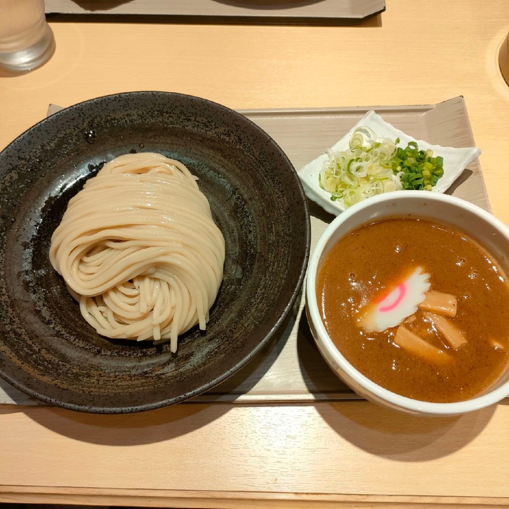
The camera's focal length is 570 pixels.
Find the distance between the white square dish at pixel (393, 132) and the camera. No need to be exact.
20 inches.

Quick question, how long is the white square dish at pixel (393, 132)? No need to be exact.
6 inches.

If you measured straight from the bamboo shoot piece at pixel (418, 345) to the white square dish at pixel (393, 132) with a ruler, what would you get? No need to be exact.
9 inches.

